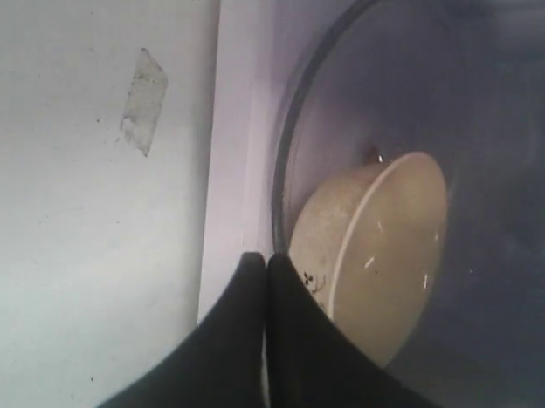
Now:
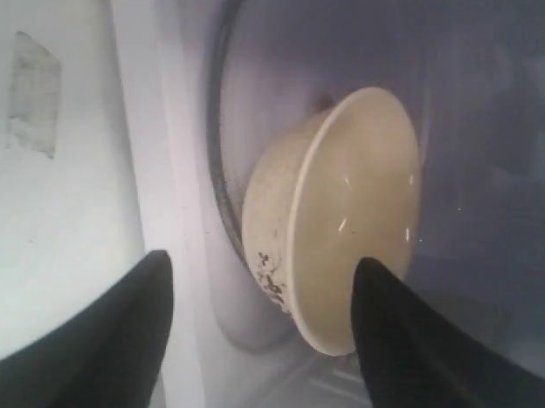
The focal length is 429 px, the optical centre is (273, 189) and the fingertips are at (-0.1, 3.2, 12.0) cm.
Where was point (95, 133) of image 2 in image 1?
[181, 142]
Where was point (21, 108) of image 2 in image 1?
[133, 111]
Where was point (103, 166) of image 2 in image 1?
[181, 170]
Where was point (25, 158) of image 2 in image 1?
[127, 152]
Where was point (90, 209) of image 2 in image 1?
[164, 205]
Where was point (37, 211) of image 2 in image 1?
[126, 198]
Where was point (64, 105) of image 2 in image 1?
[164, 113]
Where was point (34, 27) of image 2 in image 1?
[155, 46]
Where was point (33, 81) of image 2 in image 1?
[145, 90]
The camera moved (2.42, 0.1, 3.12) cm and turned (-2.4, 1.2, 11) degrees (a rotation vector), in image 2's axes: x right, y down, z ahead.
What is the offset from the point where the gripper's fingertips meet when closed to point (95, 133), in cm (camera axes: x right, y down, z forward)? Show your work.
In image 1: (181, 142)
Lens distortion: small
With the camera's turn undone = (181, 142) rotated by (2.4, -1.2, -11) degrees = (162, 143)
Parallax in x = 162 - 95 = 67 px
Pixels from centre = 162 - 273 = -111 px
Depth = (focal length * move right - pixels from centre * move ahead) / parallax = (429 * 2.42 - (-111) * 3.12) / 67 = (1038.18 - (-346.32)) / 67 = 1384.5 / 67 = 20.7 cm
Right of the camera = (x - centre x) * depth / focal length = (95 - 273) * 20.7 / 429 = -8.6 cm
Down from the camera = (y - centre y) * depth / focal length = (133 - 189) * 20.7 / 429 = -2.7 cm
Offset = (right, down, depth) - fingertips = (-8.6, -2.7, 20.7) - (-0.1, 3.2, 12.0) = (-8.5, -5.9, 8.7) cm
Would closing now pinch that exact spot? no
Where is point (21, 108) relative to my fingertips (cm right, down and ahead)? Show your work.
In image 1: (133, 111)
Lens distortion: small
With the camera's turn undone = (133, 111) rotated by (2.4, -1.2, -11) degrees = (108, 121)
Parallax in x = 108 - 21 = 87 px
Pixels from centre = 108 - 273 = -165 px
Depth = (focal length * move right - pixels from centre * move ahead) / parallax = (429 * 2.42 - (-165) * 3.12) / 87 = (1038.18 - (-514.8)) / 87 = 1552.98 / 87 = 17.9 cm
Right of the camera = (x - centre x) * depth / focal length = (21 - 273) * 17.9 / 429 = -10.5 cm
Down from the camera = (y - centre y) * depth / focal length = (108 - 189) * 17.9 / 429 = -3.4 cm
Offset = (right, down, depth) - fingertips = (-10.5, -3.4, 17.9) - (-0.1, 3.2, 12.0) = (-10.4, -6.6, 5.9) cm
Would closing now pinch that exact spot? no
